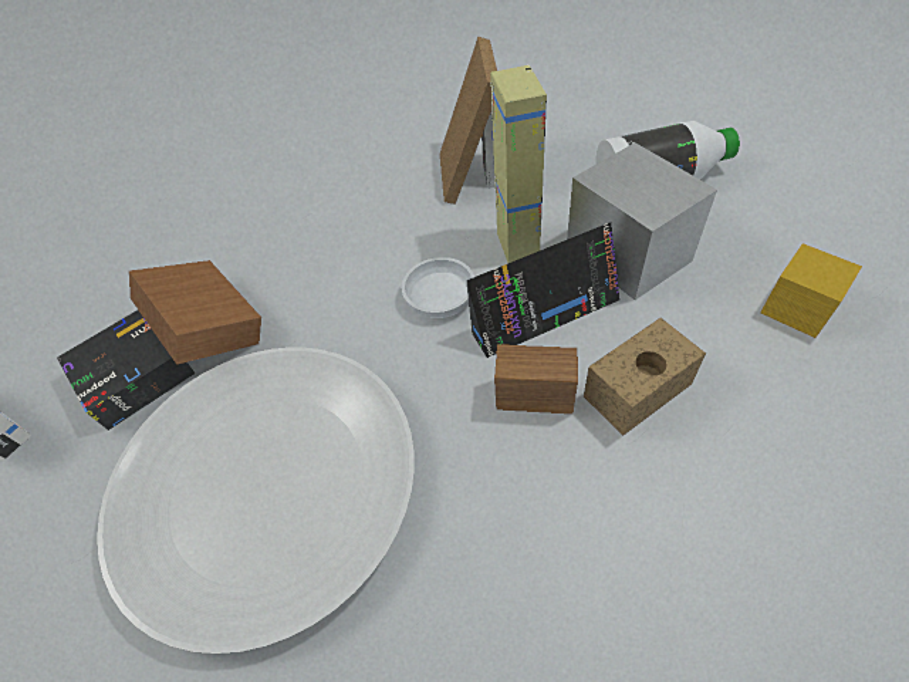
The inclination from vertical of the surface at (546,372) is 88 deg.
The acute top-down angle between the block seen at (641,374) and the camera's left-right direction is 35 deg.
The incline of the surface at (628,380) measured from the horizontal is 0 deg.
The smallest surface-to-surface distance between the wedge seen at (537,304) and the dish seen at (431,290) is 0.8 inches.
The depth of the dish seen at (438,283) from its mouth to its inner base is 0.5 inches.
